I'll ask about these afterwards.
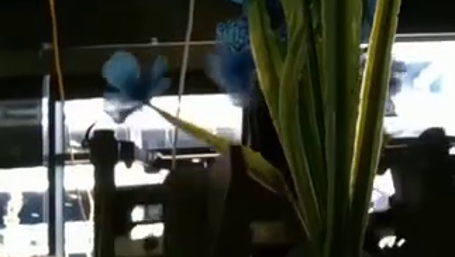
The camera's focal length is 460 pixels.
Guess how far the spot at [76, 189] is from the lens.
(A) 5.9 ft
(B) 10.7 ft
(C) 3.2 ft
(B) 10.7 ft
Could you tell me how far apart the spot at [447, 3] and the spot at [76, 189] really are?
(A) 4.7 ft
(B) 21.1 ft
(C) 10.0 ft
(C) 10.0 ft
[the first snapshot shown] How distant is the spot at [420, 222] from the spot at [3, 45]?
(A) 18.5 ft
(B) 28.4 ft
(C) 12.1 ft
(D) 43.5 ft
(C) 12.1 ft
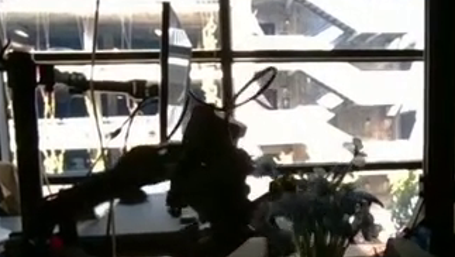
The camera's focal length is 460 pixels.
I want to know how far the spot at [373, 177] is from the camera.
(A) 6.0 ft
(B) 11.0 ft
(B) 11.0 ft
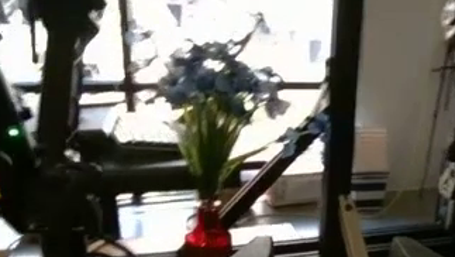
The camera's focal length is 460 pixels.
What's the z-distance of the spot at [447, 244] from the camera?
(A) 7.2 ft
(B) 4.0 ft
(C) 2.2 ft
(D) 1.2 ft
(C) 2.2 ft
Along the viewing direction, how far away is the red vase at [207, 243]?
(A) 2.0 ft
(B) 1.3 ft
(A) 2.0 ft
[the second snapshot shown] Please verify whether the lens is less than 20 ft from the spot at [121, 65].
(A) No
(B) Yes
(B) Yes
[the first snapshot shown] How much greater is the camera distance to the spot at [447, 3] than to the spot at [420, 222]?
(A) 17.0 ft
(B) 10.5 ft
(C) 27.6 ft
(B) 10.5 ft
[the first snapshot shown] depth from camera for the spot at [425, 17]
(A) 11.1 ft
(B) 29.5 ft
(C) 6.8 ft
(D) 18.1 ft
(A) 11.1 ft
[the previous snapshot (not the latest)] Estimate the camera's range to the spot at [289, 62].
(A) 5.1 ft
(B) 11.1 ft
(B) 11.1 ft
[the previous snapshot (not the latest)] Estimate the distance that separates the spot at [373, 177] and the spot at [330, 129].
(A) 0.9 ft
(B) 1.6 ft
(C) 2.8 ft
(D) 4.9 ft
(B) 1.6 ft
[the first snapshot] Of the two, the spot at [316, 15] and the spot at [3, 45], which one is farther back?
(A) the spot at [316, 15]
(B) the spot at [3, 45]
(B) the spot at [3, 45]
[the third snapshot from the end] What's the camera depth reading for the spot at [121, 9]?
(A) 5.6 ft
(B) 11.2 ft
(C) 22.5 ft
(B) 11.2 ft
